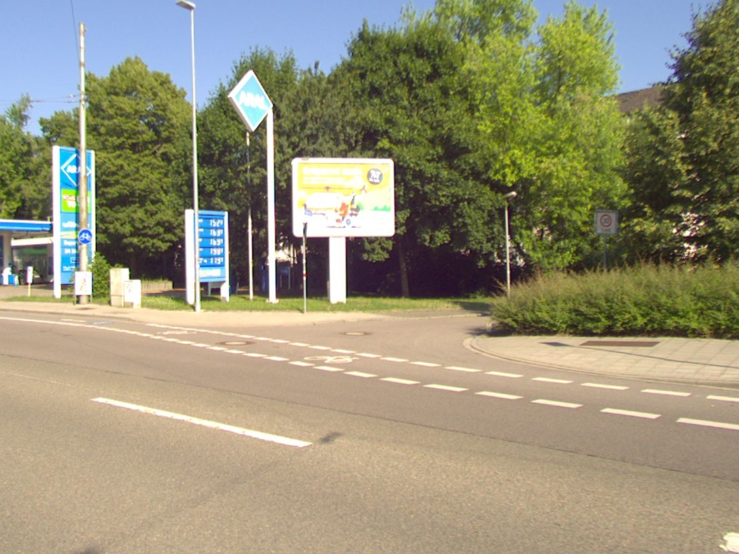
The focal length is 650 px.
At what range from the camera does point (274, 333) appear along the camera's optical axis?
17.3m

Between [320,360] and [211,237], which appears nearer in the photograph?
[320,360]

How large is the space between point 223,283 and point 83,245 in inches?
230

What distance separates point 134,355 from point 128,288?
1203 centimetres

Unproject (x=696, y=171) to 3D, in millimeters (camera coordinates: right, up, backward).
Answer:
(7880, 2528, -17119)

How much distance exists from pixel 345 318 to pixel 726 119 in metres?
11.7

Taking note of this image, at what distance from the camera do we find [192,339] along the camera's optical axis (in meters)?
15.2

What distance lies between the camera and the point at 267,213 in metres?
26.2

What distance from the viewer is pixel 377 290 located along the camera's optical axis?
39.4 m

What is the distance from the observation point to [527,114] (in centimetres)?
2728

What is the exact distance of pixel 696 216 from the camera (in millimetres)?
18256

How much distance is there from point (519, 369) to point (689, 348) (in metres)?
3.36

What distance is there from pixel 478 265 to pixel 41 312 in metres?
22.4

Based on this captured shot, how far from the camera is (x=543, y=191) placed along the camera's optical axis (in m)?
30.9

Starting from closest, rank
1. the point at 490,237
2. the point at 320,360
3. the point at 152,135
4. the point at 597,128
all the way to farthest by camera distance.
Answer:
the point at 320,360 → the point at 490,237 → the point at 597,128 → the point at 152,135

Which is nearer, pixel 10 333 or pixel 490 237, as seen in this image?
pixel 10 333

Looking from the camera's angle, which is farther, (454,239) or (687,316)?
(454,239)

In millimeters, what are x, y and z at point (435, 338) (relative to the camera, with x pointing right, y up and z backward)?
(1531, -1430, -16113)

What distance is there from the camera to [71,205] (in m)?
28.3

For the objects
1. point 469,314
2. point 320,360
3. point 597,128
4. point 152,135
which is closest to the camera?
point 320,360

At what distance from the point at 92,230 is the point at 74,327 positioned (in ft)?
38.3

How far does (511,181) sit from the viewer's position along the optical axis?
90.5ft

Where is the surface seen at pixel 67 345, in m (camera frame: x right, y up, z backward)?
(-6.39, -1.43, -13.13)
